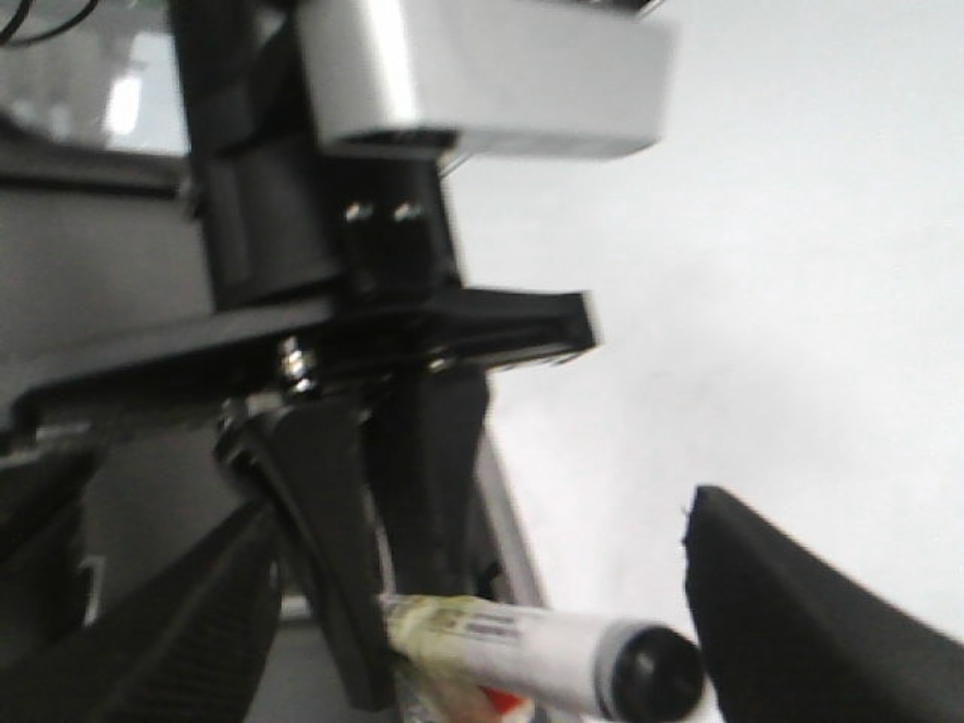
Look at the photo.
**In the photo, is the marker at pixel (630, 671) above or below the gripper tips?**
below

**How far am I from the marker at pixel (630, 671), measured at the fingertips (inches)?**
approx. 1 inch

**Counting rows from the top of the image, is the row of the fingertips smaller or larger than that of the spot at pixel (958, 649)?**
smaller

